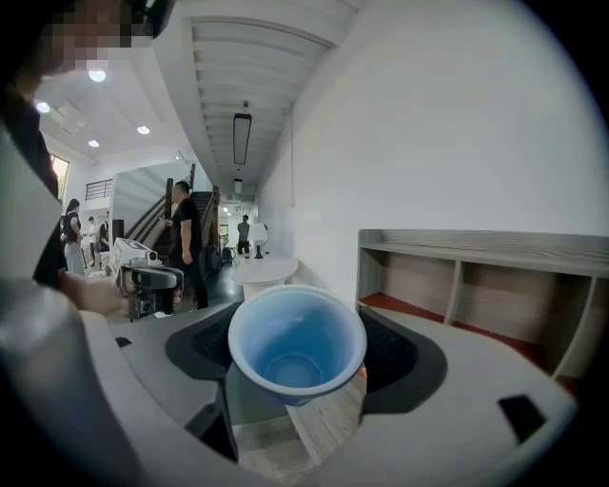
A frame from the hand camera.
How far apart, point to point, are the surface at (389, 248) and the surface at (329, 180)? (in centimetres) 63.8
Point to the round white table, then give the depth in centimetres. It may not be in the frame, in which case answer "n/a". (262, 269), 103.9 centimeters
